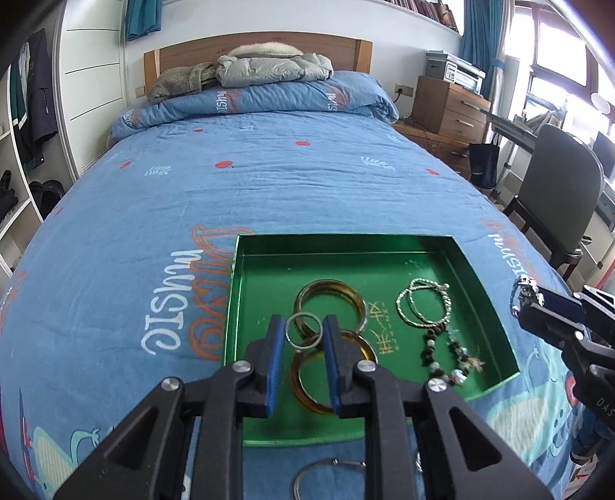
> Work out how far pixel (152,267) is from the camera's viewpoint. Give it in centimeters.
It's about 26.9 cm away.
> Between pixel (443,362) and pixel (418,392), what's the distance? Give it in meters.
About 0.184 m.
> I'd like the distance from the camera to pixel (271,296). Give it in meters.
Depth: 0.253 m.
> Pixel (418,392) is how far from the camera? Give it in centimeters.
About 6.7 cm from the camera.
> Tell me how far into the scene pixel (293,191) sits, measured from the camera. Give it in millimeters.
That's 419 mm.
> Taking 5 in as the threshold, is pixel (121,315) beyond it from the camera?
Yes.
